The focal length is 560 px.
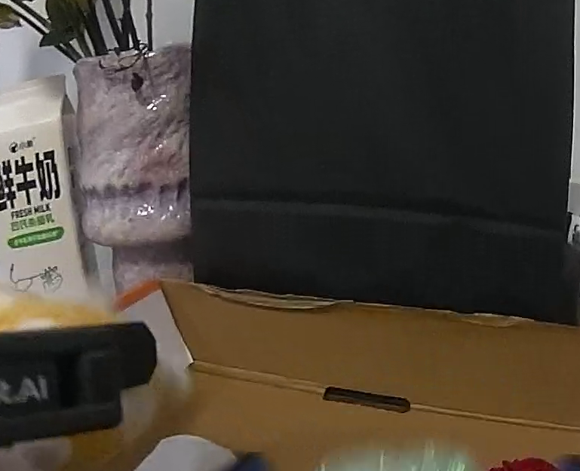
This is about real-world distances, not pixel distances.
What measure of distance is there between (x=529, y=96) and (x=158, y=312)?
0.280 meters

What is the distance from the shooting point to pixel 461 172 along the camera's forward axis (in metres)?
0.294

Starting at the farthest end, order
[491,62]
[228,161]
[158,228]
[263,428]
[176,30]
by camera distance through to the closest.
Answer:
[176,30] → [158,228] → [228,161] → [263,428] → [491,62]

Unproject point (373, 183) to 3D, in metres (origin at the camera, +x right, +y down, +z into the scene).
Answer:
(0.048, -0.031, 0.325)

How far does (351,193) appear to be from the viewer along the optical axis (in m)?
0.334

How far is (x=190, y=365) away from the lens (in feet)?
1.328

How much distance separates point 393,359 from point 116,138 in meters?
0.250

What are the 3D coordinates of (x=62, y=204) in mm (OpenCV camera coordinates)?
(-183, -30, 425)

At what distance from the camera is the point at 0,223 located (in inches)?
16.42

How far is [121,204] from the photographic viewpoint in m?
0.408

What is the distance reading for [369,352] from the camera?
0.335m

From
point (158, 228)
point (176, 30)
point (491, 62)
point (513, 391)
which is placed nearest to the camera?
point (491, 62)

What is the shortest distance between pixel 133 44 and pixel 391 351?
0.280 m

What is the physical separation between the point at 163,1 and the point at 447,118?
1.106ft

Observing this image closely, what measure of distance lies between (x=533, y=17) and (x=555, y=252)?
0.417ft

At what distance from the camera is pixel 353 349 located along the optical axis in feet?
1.116

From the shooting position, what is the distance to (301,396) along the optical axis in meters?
0.357

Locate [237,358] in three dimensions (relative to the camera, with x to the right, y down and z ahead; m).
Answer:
(-0.038, 0.085, 0.387)

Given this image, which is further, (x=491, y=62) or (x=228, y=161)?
(x=228, y=161)

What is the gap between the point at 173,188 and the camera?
406 millimetres

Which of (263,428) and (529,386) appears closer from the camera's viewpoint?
(529,386)

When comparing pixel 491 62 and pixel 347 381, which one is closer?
pixel 491 62

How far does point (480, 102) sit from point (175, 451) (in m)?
0.249
